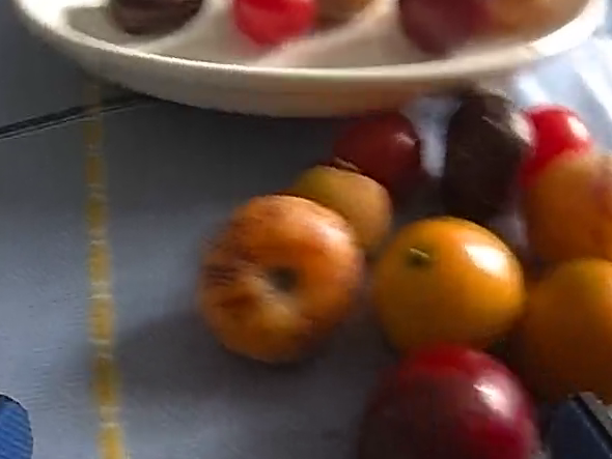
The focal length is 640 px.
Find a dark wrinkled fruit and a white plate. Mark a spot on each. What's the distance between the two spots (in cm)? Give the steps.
Dark wrinkled fruit: at (492, 138), depth: about 17.4 cm
White plate: at (353, 82), depth: about 17.5 cm
Offset across the image: about 4.3 cm
Depth offset = 17.5 - 17.4 = 0.1 cm
Straight-line distance = sqrt(offset across the image^2 + depth offset^2) = sqrt(4.3^2 + 0.1^2) = 4.3 cm
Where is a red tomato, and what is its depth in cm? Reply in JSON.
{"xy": [273, 11], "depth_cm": 22.7}
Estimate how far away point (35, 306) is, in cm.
17.7
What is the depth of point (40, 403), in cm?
15.5
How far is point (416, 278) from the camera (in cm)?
14.4
